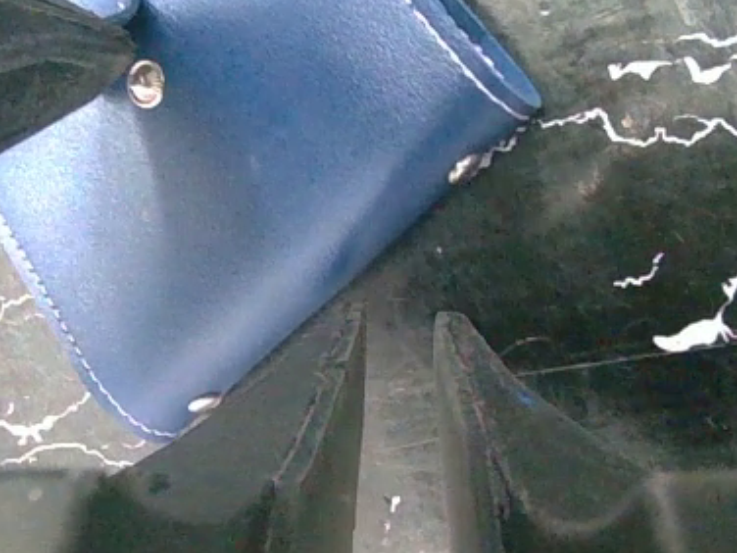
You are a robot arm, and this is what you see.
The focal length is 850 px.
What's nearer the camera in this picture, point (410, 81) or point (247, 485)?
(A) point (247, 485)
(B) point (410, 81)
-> (A) point (247, 485)
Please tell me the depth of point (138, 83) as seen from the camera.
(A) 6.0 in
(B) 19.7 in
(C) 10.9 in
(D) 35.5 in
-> (A) 6.0 in
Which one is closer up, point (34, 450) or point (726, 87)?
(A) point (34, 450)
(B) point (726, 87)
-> (B) point (726, 87)
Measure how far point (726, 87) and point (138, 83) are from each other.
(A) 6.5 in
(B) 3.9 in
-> (B) 3.9 in
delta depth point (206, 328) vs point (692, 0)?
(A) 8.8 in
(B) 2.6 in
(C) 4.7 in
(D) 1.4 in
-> (D) 1.4 in
